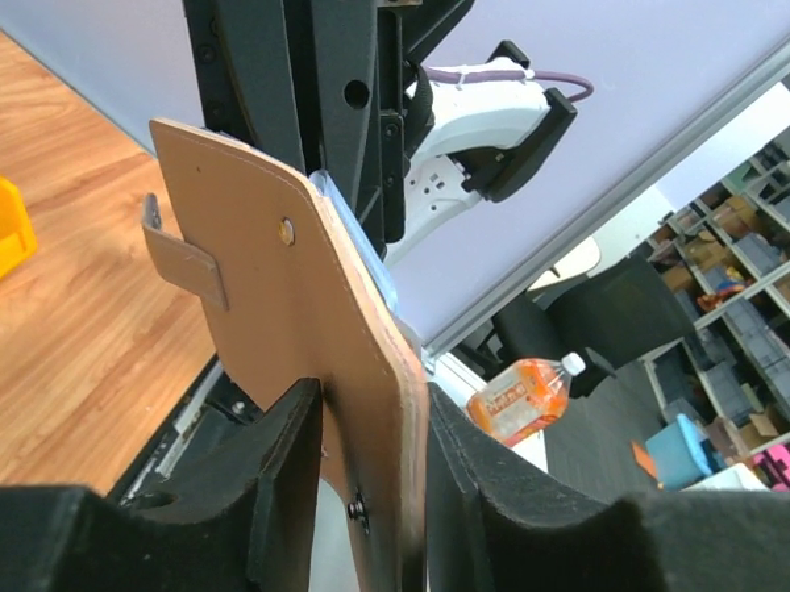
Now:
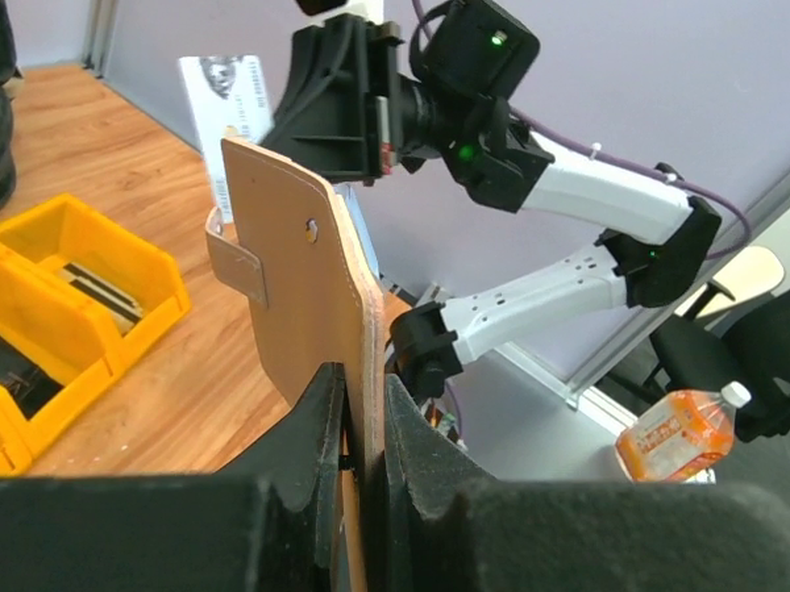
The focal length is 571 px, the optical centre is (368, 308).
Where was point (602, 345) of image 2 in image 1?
[460, 314]
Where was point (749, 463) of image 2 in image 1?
[556, 420]
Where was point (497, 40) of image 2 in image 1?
moved
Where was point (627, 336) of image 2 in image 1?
[483, 307]
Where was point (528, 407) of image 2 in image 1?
hidden
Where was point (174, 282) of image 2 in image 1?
[17, 216]
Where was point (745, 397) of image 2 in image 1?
[580, 367]
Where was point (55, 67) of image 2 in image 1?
out of view
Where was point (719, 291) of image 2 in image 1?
[548, 268]
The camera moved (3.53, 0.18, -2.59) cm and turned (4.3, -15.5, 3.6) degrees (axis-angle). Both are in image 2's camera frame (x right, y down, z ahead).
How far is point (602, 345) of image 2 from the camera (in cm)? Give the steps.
Match in image 1: (460, 314)
Lens distortion: small
Without the rotation = (460, 314) rotated by (-4.3, 15.5, -3.6) degrees = (632, 348)
Disparity in x = 632 - 602 = 30 px
Pixels from centre = 632 - 368 = 264 px
Depth = (focal length * move right - pixels from centre * move ahead) / disparity = (571 * 3.53 - 264 * (-2.59)) / 30 = (2015.63 - (-683.76)) / 30 = 2699.39 / 30 = 90.0 cm
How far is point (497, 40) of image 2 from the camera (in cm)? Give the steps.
Match in image 1: it moved, so can't triangulate
Depth: about 38.4 cm
